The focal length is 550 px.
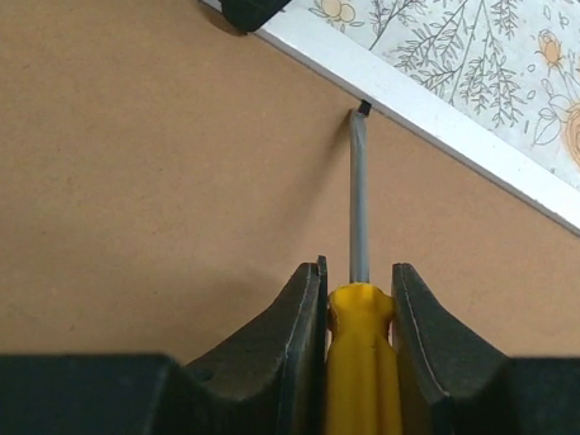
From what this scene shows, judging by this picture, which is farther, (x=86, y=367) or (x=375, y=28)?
(x=375, y=28)

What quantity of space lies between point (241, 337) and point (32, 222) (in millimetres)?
98

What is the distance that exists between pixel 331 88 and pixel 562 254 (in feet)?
0.437

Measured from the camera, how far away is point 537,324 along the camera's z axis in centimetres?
22.7

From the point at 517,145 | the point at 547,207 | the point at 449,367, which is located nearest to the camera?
the point at 449,367

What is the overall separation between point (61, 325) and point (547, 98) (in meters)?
0.248

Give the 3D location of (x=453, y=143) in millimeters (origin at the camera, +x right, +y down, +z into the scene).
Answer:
(69, -31, 221)

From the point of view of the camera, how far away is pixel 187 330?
0.176 m

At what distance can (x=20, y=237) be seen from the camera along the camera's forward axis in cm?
16.4

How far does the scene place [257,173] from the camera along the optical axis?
0.624 feet

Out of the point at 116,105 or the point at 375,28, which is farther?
the point at 375,28

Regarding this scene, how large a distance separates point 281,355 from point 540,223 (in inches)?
7.54

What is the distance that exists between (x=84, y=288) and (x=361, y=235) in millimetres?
81

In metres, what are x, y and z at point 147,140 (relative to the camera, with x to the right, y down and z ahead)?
(-0.044, -0.024, 0.179)

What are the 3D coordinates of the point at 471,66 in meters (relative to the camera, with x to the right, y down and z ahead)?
(0.090, -0.075, 0.258)

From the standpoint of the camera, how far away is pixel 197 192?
0.182m

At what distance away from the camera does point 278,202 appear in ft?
0.628

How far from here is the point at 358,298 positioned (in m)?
0.124

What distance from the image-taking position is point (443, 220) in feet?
0.708

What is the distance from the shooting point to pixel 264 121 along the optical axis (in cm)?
19.4

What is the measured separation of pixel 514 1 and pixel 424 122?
11.7 centimetres

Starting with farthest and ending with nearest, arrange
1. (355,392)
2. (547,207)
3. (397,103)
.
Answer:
(547,207) > (397,103) > (355,392)

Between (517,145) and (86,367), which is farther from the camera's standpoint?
(517,145)
